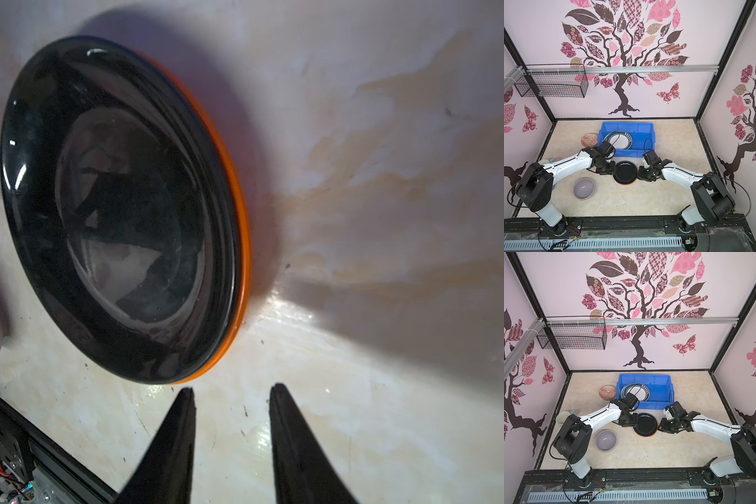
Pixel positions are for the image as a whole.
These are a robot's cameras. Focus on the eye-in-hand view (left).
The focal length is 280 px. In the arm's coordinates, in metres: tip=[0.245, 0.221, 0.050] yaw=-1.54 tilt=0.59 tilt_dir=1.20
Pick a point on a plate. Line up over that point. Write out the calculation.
Plate: pixel (123, 209)
Going straight down, the gripper lands at: (275, 342)
Gap right in the image ~ -0.068 m
Gap up in the image ~ 0.053 m
Image right, in the arm's axes = (cos(yaw), sin(yaw)) = (cos(-1.54), sin(-1.54)) = (0.031, -1.000)
Image up, in the arm's axes = (-sin(yaw), cos(yaw)) = (1.000, 0.031)
Move = gap right * image right + gap up * image up = -0.068 * (0.031, -1.000) + 0.053 * (1.000, 0.031) = (0.051, 0.070) m
Target = tip + move = (0.245, 0.221) + (0.051, 0.070) = (0.296, 0.291) m
Length of the move = sqrt(0.051**2 + 0.070**2) = 0.087 m
Lined up before moving (within 0.02 m)? 0.087 >= 0.02, so no
